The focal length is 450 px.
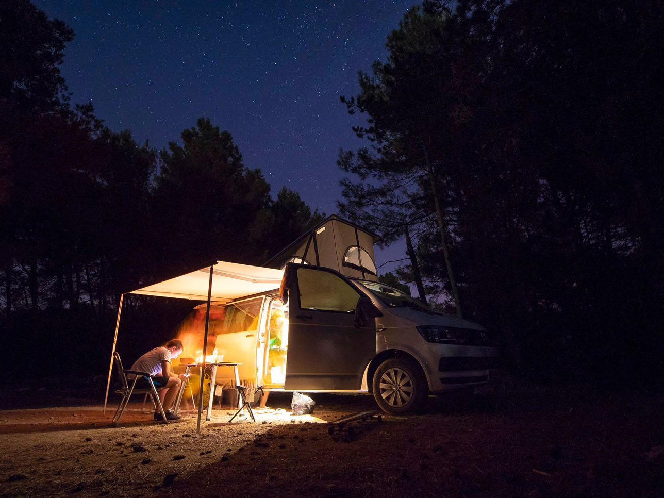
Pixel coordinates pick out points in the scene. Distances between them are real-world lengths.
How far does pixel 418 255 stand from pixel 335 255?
8081 mm

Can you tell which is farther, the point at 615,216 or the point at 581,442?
the point at 615,216

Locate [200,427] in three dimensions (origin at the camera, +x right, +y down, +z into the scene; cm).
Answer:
(-161, 220, 550)

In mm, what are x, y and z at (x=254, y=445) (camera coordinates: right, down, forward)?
(-731, 1848, 4210)

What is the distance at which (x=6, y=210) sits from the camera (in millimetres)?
14123

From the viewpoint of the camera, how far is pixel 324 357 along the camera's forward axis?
601cm

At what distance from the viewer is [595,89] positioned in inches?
298

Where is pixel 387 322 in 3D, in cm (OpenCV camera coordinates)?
(73, 98, 591)

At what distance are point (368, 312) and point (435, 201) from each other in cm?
931

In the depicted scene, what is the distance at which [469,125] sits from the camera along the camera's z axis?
9.36 meters

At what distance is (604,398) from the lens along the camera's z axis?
21.1 feet

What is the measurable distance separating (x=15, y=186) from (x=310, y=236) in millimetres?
9864

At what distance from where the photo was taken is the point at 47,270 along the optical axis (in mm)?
16303

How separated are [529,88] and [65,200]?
47.2 feet

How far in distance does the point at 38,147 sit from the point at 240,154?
9.15 meters

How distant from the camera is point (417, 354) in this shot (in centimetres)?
556

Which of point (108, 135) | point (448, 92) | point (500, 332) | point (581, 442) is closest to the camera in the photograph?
point (581, 442)

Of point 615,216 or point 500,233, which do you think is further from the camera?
point 500,233

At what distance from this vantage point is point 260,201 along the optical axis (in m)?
20.2

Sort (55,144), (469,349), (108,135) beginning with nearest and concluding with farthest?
(469,349)
(55,144)
(108,135)

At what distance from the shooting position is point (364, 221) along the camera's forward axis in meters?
17.8

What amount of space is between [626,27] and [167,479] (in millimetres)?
8811

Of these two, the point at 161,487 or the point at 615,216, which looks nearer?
the point at 161,487
